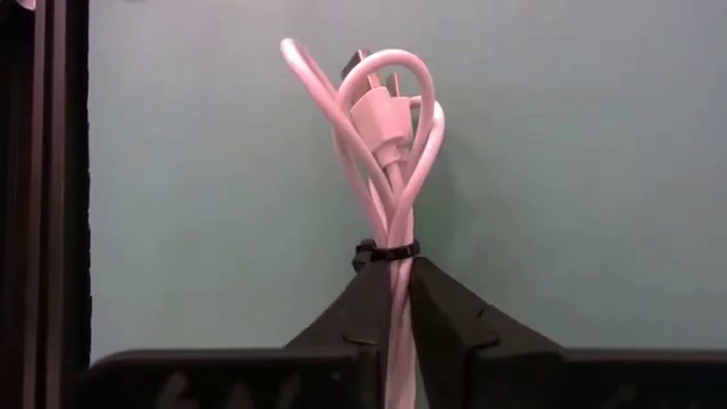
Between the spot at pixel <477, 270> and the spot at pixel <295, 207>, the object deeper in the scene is the spot at pixel <295, 207>.
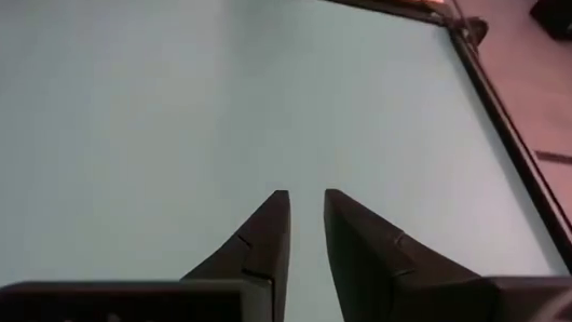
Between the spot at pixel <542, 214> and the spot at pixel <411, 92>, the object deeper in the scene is the spot at pixel <411, 92>.
